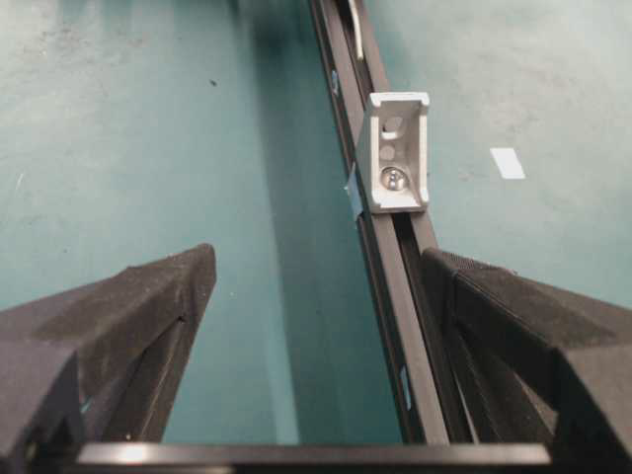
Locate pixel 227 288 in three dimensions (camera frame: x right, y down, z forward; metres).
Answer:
(-0.028, 0.020, 0.223)

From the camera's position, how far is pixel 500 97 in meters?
0.304

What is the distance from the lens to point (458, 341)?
140mm

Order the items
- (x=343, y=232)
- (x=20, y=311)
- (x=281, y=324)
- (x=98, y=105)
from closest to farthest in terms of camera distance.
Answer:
(x=20, y=311)
(x=281, y=324)
(x=343, y=232)
(x=98, y=105)

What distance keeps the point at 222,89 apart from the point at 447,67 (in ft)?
0.373

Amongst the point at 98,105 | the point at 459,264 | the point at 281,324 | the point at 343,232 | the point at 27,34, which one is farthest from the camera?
the point at 27,34

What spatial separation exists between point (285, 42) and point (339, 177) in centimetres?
9.0

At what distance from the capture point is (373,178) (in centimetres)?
20.2

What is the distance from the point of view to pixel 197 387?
20.0cm

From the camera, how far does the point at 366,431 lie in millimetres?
198

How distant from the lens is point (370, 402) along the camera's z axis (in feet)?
0.668

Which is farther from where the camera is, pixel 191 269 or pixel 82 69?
pixel 82 69

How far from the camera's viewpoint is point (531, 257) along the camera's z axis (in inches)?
9.74

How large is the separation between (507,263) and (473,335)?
4.58 inches

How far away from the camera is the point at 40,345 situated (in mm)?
95

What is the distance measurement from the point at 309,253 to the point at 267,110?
79 mm

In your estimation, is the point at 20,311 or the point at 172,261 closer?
the point at 20,311

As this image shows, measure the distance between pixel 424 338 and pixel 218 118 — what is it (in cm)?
14.1

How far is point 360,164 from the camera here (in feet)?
0.693

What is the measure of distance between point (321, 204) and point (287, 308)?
50 mm

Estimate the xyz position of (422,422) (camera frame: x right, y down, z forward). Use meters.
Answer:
(0.030, 0.049, 0.163)

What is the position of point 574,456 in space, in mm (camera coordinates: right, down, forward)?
(37, 31, 86)

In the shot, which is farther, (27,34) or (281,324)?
(27,34)
